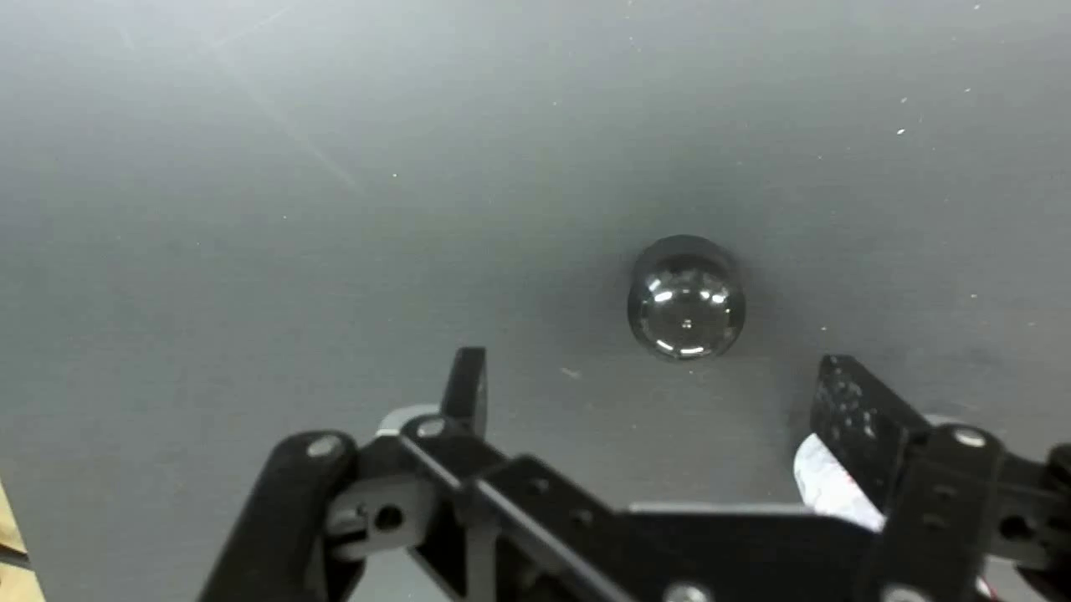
### Is the breadth of the lid near <686, 310> smaller than 90mm?
Yes.

### Length of the straight line joining the can near <828, 485> and the lid near <686, 310>? (in mm)
Somewhere around 114mm.

### What depth does the camera see the lid near <686, 310> at? (in mm)
About 265mm.

